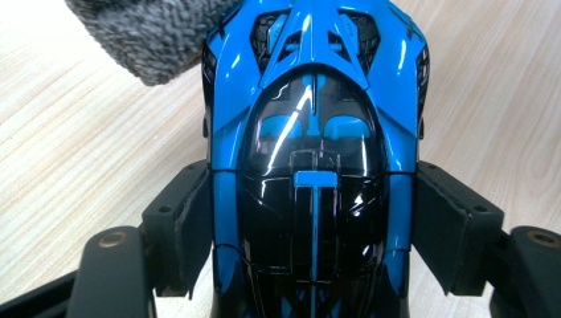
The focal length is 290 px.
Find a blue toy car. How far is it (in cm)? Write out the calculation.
Location: (316, 64)
Opposite edges: (208, 158), (417, 158)
Span in pixels = 417 - 208 = 209 px
Real span ≈ 5.7 cm
Distance from the camera = focal length · real span / span in pixels = 290 · 5.7 / 209 = 7.9 cm
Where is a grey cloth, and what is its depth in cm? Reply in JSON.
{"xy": [148, 32], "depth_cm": 7.6}
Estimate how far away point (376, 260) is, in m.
0.07
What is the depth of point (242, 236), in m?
0.07
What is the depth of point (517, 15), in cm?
25.0
